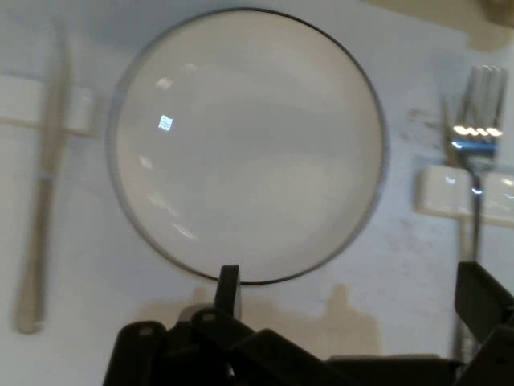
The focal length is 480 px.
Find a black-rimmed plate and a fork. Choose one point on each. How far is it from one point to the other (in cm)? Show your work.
Black-rimmed plate: pixel (244, 145), depth: about 34.7 cm
Fork: pixel (475, 160), depth: about 33.1 cm
Gap in the image plane: about 15.7 cm
Depth gap = 34.7 - 33.1 = 1.6 cm
Distance = sqrt(gap in the image plane^2 + depth gap^2) = sqrt(15.7^2 + 1.6^2) = 15.8 cm
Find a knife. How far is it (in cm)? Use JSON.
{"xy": [44, 184], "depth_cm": 35.7}
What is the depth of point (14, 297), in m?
0.349
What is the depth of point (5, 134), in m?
0.363
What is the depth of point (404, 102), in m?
0.347
